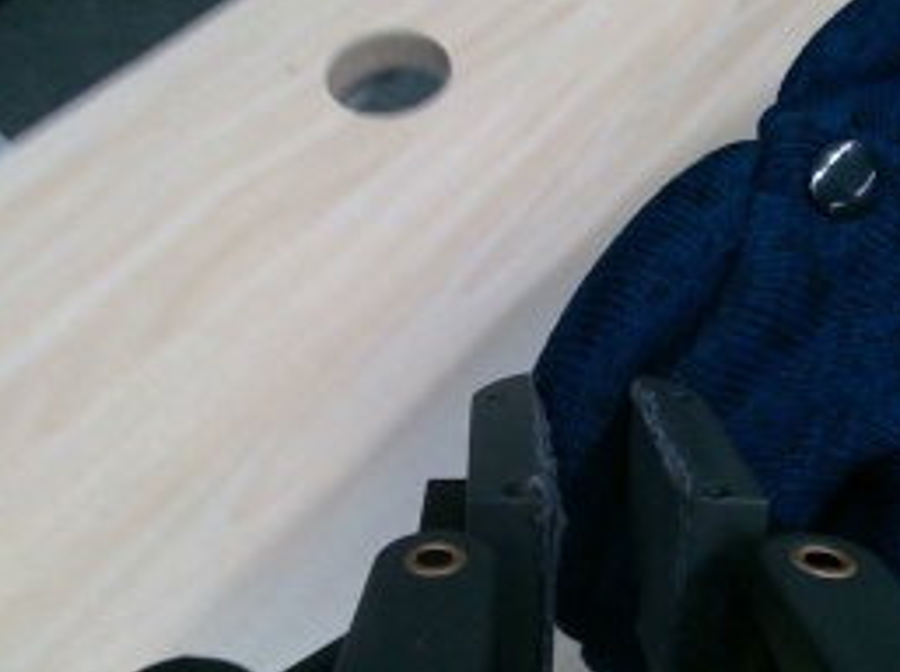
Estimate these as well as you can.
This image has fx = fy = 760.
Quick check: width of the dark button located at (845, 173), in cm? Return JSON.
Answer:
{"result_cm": 1.1}
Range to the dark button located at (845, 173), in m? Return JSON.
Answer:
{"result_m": 0.114}
